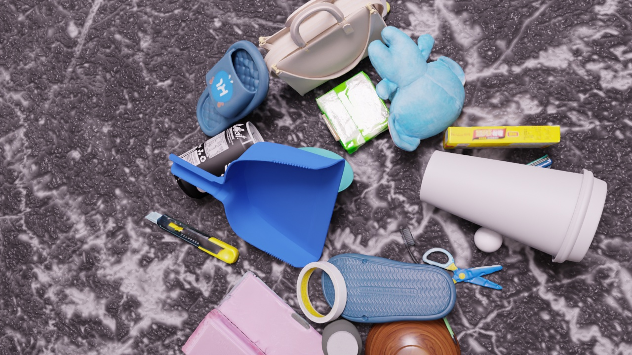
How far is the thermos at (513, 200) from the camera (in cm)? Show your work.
Opposite edges: (426, 167), (598, 225)
True size across the line of sight: about 25.8 cm
Size in the image = sqrt((598 - 426)^2 + (225 - 167)^2) = 182 px
Focal length: about 450 px
Distance = focal length * true size / size in the image = 450 * 25.8 / 182 = 63.8 cm
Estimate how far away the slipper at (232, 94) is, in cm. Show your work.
Opposite edges: (262, 56), (200, 127)
True size across the line of sight: about 15.0 cm
Size in the image = sqrt((262 - 200)^2 + (127 - 56)^2) = 94 px
Distance = focal length * true size / size in the image = 450 * 15.0 / 94 = 71.8 cm
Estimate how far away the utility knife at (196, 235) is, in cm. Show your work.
Opposite edges: (148, 213), (237, 258)
True size across the line of sight: about 17.4 cm
Size in the image = sqrt((237 - 148)^2 + (258 - 213)^2) = 100 px
Distance = focal length * true size / size in the image = 450 * 17.4 / 100 = 78.3 cm
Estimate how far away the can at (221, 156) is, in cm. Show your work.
Opposite edges: (180, 188), (250, 121)
True size across the line of sight: about 16.1 cm
Size in the image = sqrt((250 - 180)^2 + (188 - 121)^2) = 97 px
Distance = focal length * true size / size in the image = 450 * 16.1 / 97 = 74.7 cm
